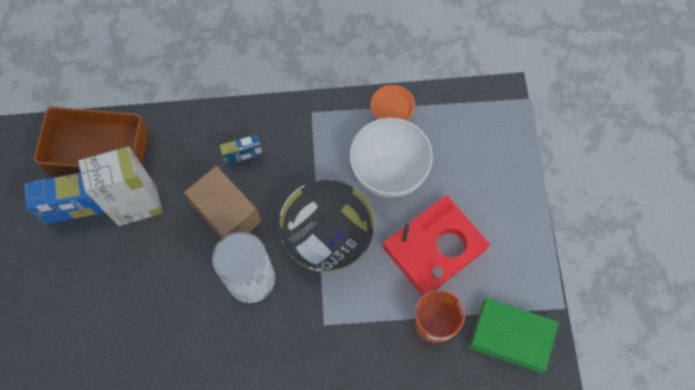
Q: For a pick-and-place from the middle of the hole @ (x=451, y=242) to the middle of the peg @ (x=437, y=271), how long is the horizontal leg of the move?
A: 0.050 meters
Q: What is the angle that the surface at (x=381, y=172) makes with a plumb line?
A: 89 degrees
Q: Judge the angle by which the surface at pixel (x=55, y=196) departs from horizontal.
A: 1 degree
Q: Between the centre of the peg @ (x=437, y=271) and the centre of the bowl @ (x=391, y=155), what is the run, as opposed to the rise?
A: 0.173 meters
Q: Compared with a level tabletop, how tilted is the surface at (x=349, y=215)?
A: 39 degrees
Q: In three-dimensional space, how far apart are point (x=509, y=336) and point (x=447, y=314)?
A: 0.088 meters
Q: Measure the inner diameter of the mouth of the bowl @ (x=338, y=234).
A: 0.126 meters
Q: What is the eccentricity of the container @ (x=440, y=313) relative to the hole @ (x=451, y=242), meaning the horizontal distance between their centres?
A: 0.108 meters
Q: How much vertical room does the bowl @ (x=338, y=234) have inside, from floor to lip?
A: 0.049 meters
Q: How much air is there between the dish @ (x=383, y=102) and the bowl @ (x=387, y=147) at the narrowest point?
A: 0.019 meters
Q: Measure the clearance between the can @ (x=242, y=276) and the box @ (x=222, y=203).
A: 0.022 meters
